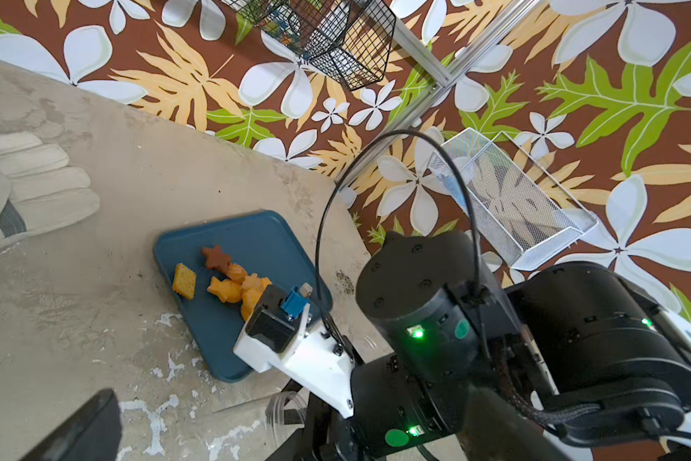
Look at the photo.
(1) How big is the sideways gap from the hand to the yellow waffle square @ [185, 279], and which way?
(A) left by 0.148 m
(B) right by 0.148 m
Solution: (A) left by 0.148 m
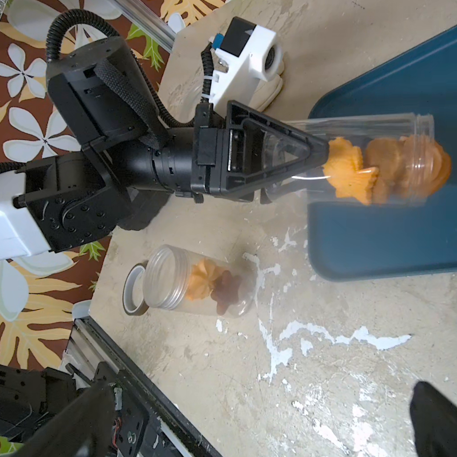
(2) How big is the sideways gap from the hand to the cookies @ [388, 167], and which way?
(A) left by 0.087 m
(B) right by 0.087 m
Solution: (B) right by 0.087 m
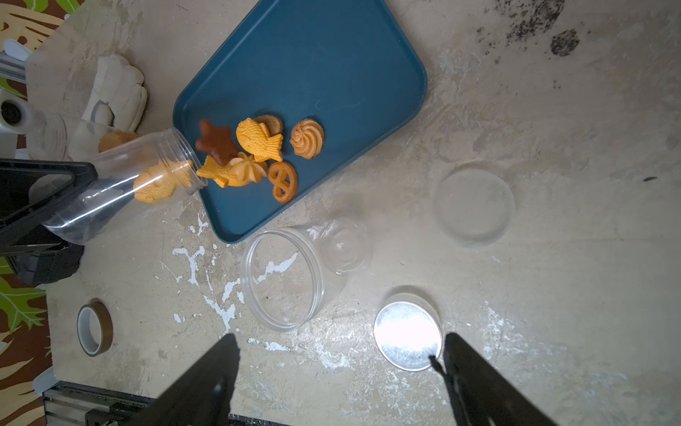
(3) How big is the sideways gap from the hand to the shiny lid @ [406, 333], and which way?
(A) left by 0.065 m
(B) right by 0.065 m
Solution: (B) right by 0.065 m
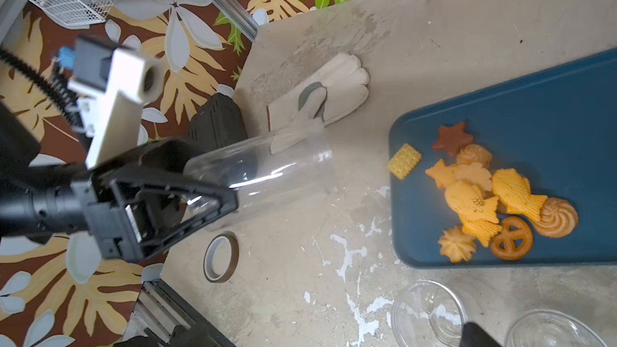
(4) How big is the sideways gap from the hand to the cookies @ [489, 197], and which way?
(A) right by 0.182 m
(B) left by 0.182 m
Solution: (A) right by 0.182 m
